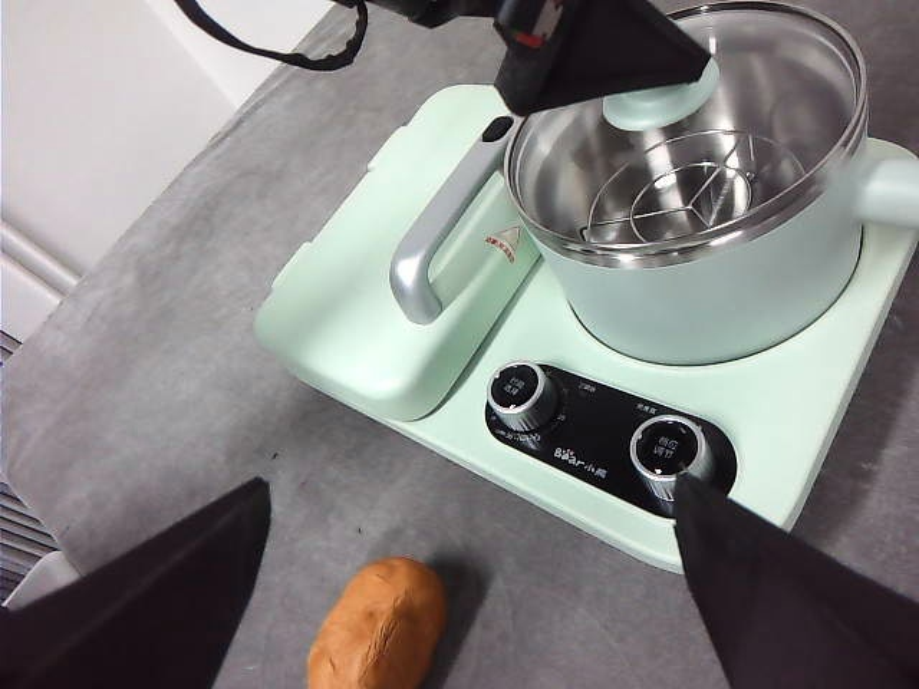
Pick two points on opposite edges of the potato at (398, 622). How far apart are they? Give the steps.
True size ~ 6.4 cm
Edge pixels: (322, 622), (444, 622)
Apparent size = 444 - 322 = 122 px
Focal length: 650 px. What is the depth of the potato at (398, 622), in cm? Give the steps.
Depth = focal length * true size / apparent size = 650 * 6.4 / 122 = 34.1 cm
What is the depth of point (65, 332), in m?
0.765
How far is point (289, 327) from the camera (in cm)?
42.7
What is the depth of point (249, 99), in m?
0.927
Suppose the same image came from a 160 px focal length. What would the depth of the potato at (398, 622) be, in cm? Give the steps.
Depth = focal length * true size / apparent size = 160 * 6.4 / 122 = 8.4 cm
